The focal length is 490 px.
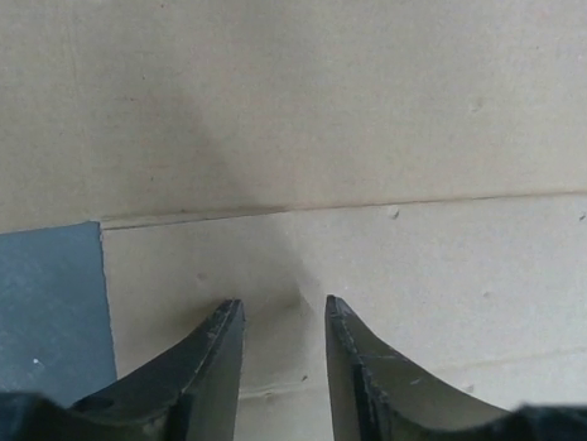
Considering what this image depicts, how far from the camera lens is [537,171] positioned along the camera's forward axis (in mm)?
184

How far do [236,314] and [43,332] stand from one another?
5.6 centimetres

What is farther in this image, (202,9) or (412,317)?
(412,317)

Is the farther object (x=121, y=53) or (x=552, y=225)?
(x=552, y=225)

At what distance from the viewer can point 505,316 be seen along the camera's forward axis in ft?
0.599

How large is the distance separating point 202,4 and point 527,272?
145mm

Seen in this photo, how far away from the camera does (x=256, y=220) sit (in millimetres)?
153

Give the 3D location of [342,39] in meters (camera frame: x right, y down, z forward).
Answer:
(0.015, -0.057, 0.159)

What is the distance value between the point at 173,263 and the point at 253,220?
27 mm

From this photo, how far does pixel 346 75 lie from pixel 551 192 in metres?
0.090

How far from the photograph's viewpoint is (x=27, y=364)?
0.134m

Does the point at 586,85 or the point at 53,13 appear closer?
the point at 53,13

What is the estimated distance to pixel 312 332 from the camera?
0.160 metres

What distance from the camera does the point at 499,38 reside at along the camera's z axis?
0.581ft

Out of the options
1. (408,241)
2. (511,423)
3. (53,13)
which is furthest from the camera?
(408,241)

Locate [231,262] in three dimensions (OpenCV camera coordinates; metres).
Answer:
(-0.019, 0.013, 0.151)

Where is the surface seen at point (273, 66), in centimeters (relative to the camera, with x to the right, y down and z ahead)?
(-0.6, -4.7, 15.3)

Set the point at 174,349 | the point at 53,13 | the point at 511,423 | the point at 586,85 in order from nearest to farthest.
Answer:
the point at 511,423, the point at 174,349, the point at 53,13, the point at 586,85

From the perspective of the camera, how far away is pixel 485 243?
0.178 m

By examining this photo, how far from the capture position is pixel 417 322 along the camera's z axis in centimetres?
17.2

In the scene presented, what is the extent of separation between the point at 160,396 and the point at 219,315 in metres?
0.051

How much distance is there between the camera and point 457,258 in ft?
0.575

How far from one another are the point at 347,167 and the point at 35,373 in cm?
11.2
